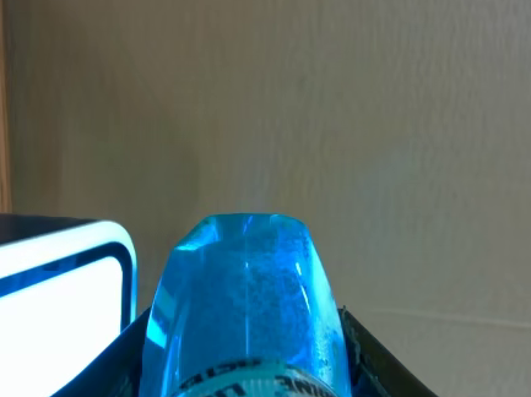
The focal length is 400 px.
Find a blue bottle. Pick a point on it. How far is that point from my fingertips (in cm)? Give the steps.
Where the fingertips would meet: at (248, 327), depth: about 9.5 cm
Blue bottle: at (245, 342), depth: about 7.0 cm
Forward = object depth - fingertip depth = 7.0 - 9.5 = -2.5 cm
Right of the fingertips: about 0.0 cm
Down from the fingertips: about -0.6 cm
Total distance = sqrt(forward^2 + right^2 + down^2) = sqrt((-2.5)^2 + 0.0^2 + (-0.6)^2) = 2.6 cm
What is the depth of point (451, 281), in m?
0.233
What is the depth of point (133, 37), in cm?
21.7
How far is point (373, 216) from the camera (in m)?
0.229
